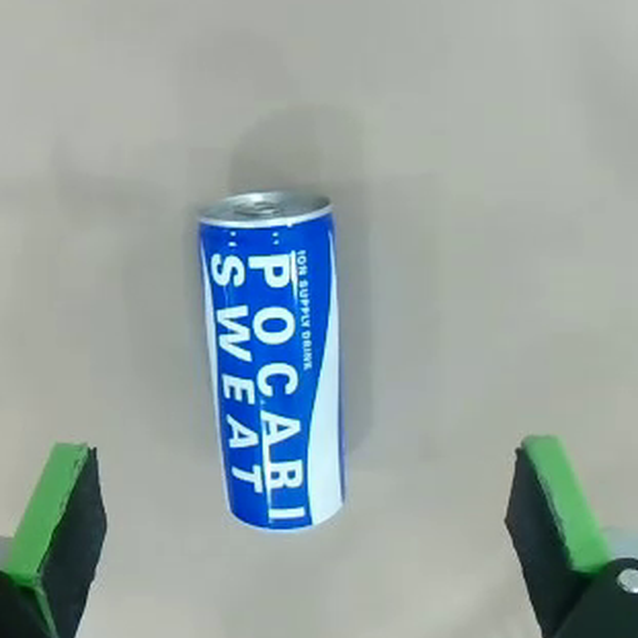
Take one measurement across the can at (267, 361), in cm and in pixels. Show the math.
Real size ≈ 4.8 cm
Edge pixels: (209, 365), (338, 358)
Size in the image = √((338 - 209)² + (365 - 358)²) = 129 px
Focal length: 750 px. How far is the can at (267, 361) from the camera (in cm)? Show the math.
Depth = focal length · real size / size in the image = 750 · 4.8 / 129 = 27.9 cm
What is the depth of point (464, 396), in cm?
31.2
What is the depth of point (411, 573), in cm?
34.2
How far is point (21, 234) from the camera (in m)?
0.328
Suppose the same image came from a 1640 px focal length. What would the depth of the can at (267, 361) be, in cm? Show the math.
Depth = focal length · real size / size in the image = 1640 · 4.8 / 129 = 61.0 cm
